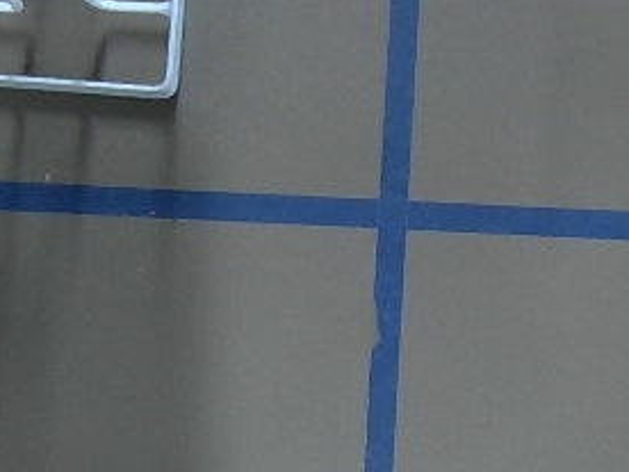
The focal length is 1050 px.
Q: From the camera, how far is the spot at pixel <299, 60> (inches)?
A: 14.0
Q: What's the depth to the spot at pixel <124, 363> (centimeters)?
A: 35.6
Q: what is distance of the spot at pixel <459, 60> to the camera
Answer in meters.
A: 0.355
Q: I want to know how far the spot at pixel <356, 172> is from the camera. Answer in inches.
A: 14.0
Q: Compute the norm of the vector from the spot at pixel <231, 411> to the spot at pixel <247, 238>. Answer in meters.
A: 0.059
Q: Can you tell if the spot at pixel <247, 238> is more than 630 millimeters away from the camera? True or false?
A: False
